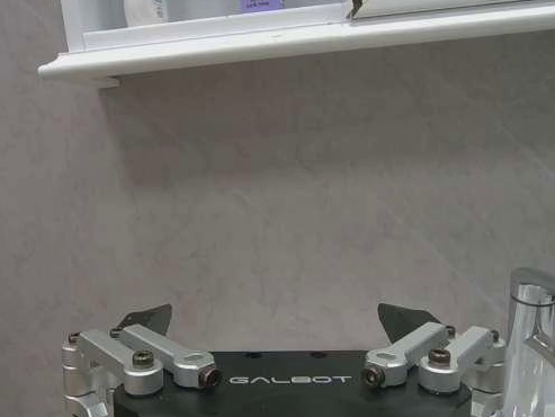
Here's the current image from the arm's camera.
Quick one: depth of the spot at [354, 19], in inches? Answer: 15.6 inches
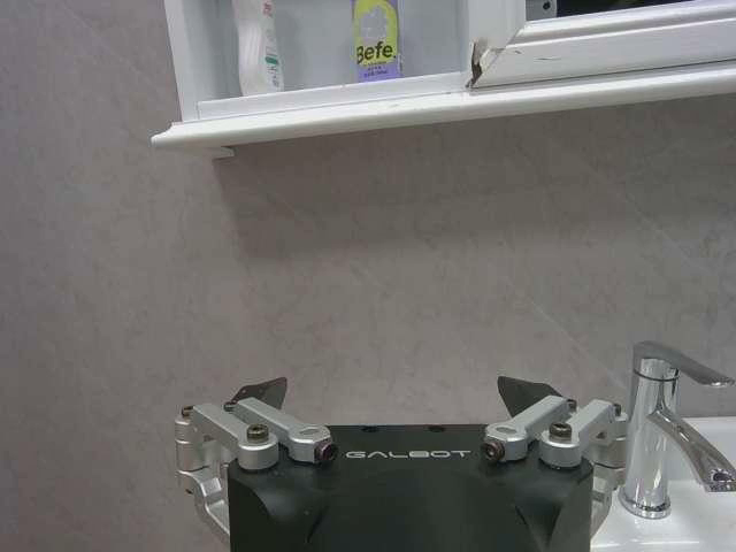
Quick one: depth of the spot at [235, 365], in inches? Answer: 22.6 inches
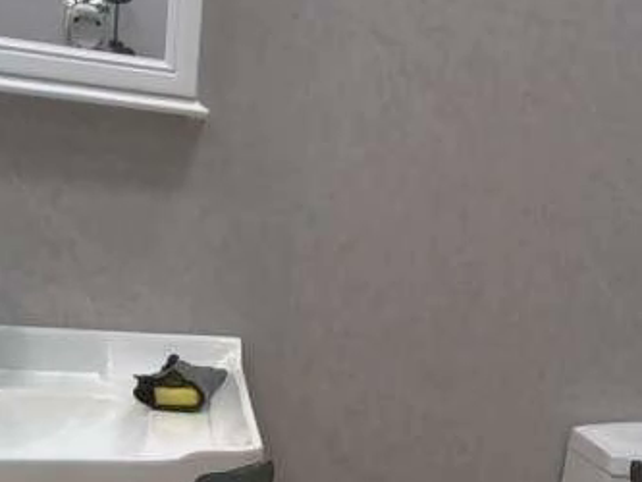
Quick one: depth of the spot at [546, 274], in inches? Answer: 54.8 inches
